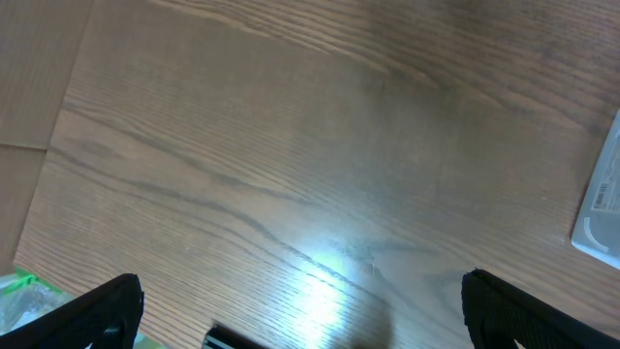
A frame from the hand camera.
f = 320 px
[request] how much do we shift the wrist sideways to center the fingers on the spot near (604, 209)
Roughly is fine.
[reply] Roughly 31 cm right.
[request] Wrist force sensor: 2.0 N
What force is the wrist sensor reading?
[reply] The wrist force sensor reads 2.0 N.
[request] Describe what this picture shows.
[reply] A mostly bare brown wooden surface is seen from above, with black gripper fingers at the bottom, a pale object at the right edge, and part of a clear and green item in the lower left.
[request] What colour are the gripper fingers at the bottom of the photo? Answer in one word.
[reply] Black
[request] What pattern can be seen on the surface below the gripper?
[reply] It has a wood grain pattern with wavy, darker lines.
